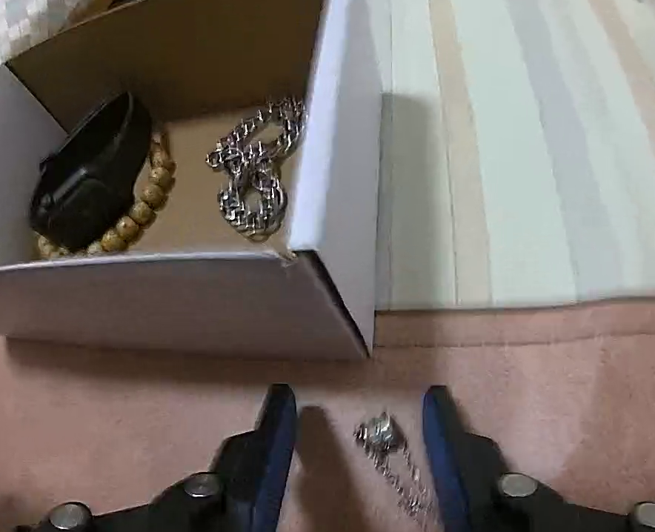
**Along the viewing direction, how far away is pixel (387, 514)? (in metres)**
0.116 m.

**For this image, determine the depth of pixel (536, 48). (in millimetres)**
177 mm.

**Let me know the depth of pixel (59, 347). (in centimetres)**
16.9 cm.

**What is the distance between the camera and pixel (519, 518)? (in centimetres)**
6.6 cm.

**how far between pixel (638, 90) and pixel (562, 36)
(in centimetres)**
4.5 cm.

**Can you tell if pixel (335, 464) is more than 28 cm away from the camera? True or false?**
False.

